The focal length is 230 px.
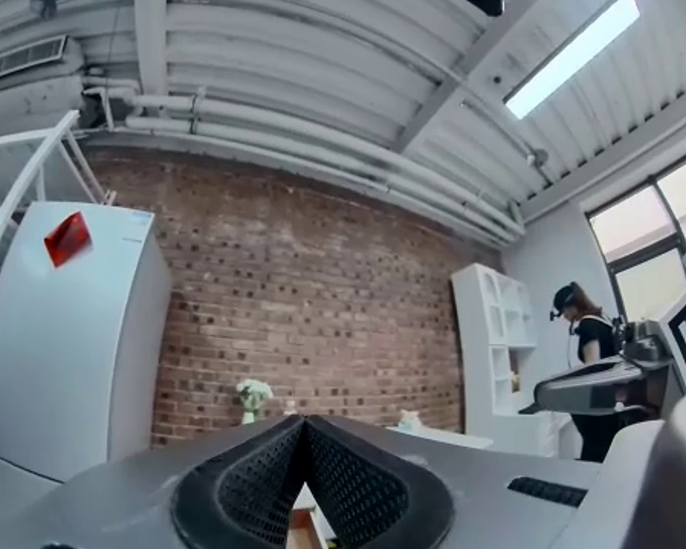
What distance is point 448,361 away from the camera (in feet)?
5.663

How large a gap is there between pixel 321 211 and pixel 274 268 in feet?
1.971

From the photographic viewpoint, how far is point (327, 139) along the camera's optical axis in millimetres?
1433

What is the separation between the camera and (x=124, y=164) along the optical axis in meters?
1.113

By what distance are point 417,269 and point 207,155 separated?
1.857 meters

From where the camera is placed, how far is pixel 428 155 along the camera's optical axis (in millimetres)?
2013

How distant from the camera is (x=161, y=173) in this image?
1.219m

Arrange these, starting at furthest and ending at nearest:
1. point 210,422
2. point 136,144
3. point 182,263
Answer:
point 136,144
point 182,263
point 210,422

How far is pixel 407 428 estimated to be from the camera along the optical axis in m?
1.185

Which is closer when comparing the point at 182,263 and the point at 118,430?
the point at 118,430

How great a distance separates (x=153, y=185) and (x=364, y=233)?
5.009 ft

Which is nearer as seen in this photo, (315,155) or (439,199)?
(315,155)

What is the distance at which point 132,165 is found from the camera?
113.6 centimetres

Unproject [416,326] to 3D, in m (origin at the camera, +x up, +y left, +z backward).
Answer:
(-0.375, -0.551, -1.691)

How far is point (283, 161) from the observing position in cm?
163.8

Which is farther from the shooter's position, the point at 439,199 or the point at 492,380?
the point at 439,199

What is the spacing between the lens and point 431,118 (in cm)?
152.7

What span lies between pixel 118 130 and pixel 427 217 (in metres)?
2.647

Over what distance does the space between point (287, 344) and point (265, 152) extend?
1.264 m

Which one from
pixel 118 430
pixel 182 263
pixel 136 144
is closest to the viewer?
pixel 118 430

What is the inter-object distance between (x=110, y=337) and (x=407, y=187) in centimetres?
202.4

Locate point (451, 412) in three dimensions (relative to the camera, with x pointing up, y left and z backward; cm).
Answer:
(-102.7, -87.7, -156.9)

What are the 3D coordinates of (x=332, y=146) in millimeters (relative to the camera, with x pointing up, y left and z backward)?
(921, 53, -1583)
